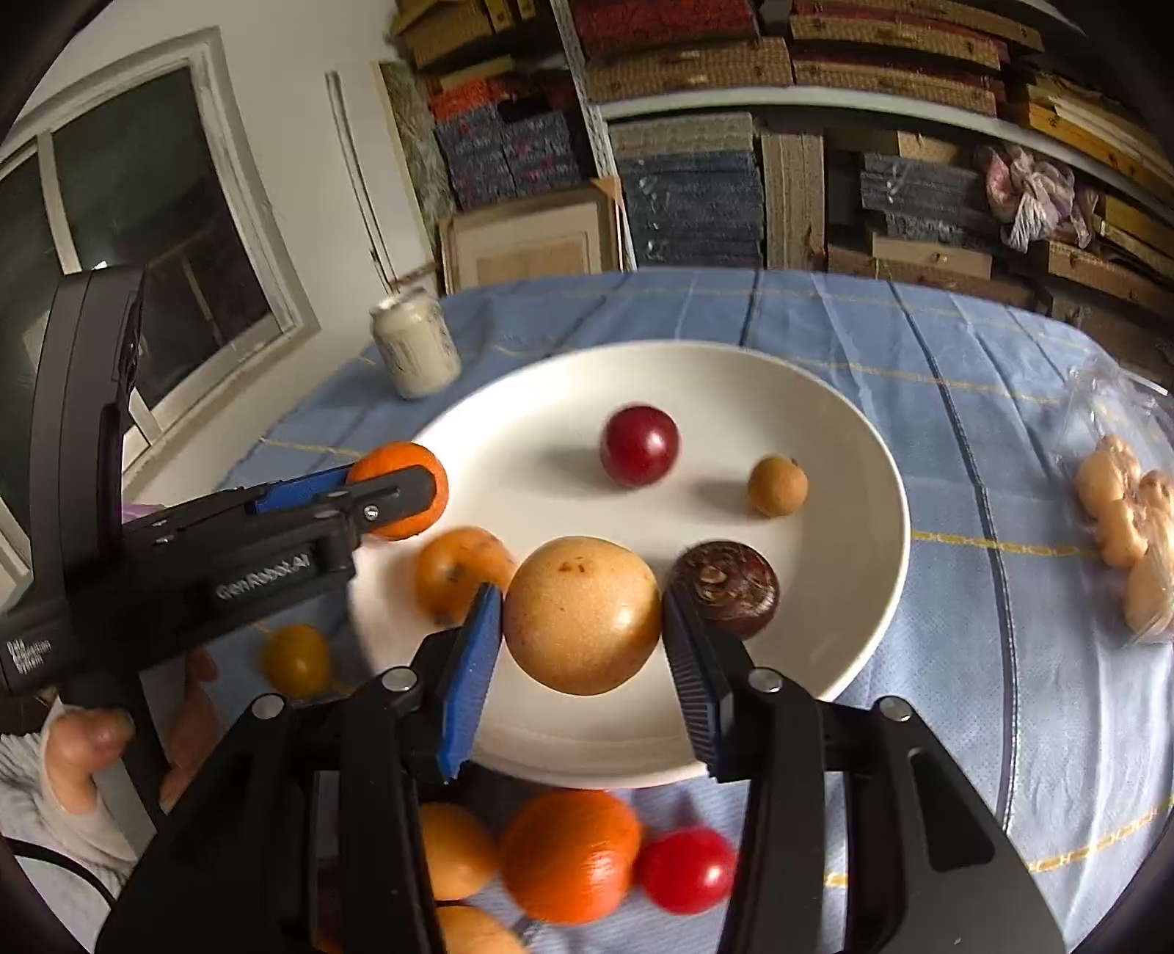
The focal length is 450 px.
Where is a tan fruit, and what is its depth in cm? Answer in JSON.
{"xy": [582, 615], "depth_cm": 10.6}
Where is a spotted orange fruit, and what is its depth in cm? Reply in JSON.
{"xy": [463, 573], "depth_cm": 16.8}
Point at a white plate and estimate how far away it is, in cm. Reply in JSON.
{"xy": [844, 661], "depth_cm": 11.4}
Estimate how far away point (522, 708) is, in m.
0.153
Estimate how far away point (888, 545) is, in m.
0.142
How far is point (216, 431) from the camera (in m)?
0.886
